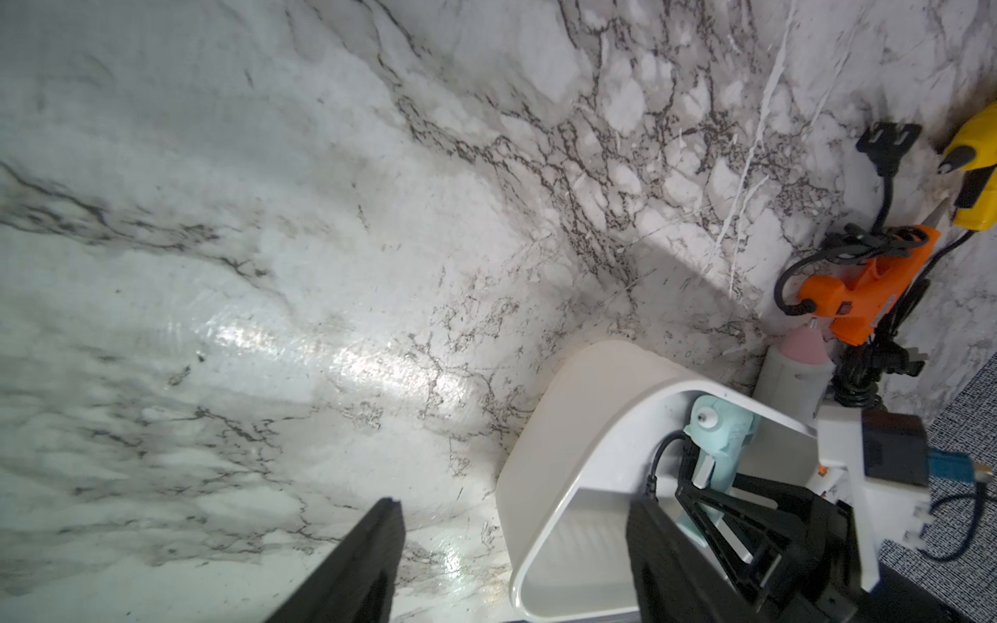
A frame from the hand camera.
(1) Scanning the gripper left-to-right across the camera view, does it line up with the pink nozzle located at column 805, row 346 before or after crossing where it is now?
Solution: After
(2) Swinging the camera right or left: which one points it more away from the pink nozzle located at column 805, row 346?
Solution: Left
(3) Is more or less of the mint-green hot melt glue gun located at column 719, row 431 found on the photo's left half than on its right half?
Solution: Less
